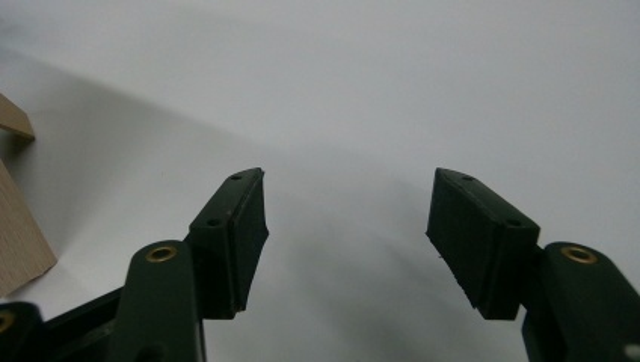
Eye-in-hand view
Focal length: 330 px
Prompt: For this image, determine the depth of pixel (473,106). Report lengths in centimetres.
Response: 16.2 centimetres

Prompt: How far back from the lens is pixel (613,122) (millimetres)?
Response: 147 millimetres

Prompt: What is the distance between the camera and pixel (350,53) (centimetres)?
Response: 19.2 centimetres

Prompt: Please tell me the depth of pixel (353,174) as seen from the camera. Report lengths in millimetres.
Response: 145 millimetres

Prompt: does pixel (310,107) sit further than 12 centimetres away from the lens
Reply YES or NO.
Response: YES

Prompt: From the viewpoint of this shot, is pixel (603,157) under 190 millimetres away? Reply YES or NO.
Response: YES

